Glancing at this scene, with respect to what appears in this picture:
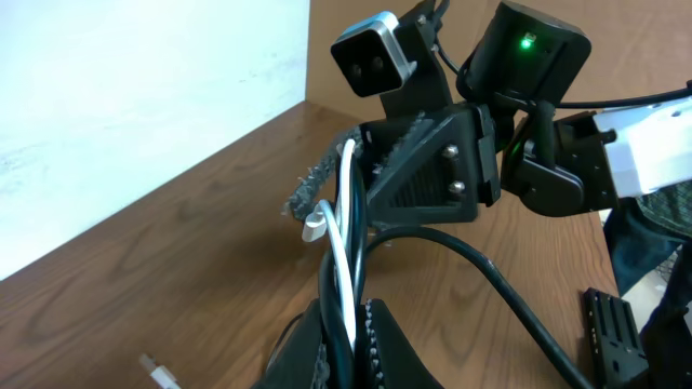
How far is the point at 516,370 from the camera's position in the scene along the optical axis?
0.453 m

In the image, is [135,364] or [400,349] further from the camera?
[135,364]

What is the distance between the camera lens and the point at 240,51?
27.46 inches

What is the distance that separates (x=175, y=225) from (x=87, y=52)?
0.873 feet

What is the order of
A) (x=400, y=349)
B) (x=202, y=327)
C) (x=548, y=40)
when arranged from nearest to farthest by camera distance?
1. (x=400, y=349)
2. (x=548, y=40)
3. (x=202, y=327)

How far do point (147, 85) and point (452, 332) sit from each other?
0.579 m

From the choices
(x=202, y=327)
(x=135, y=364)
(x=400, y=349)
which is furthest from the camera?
(x=202, y=327)

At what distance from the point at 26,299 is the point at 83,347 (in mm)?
111

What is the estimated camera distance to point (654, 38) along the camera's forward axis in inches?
25.34

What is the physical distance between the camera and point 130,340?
0.409 m

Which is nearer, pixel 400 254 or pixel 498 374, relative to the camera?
pixel 498 374

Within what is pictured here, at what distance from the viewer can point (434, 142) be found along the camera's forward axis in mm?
184

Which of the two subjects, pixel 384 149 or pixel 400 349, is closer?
pixel 400 349

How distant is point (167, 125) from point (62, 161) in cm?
17.1

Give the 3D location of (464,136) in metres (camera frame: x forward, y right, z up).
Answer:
(0.189, 0.062, 0.031)

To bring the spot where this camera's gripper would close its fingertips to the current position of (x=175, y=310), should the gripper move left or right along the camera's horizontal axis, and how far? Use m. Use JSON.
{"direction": "left", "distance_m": 0.221}

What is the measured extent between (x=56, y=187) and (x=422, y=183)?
0.512 m

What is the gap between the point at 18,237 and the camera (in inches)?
17.50

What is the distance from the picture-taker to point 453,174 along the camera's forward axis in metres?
0.190

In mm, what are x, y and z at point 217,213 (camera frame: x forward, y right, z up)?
(601, -224, -32)

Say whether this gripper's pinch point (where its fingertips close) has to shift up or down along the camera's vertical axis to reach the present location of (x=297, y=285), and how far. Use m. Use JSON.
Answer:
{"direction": "down", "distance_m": 0.098}

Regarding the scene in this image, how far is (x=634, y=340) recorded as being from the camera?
490 mm

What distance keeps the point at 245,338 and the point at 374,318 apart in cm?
40.5

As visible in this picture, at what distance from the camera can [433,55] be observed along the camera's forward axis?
0.222m

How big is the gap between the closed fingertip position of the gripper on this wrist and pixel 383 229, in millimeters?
87

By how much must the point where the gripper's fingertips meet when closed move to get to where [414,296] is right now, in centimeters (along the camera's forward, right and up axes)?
(42.8, 9.9, -11.8)

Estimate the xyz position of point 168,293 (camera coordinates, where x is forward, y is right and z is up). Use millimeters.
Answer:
(465, -241, -132)
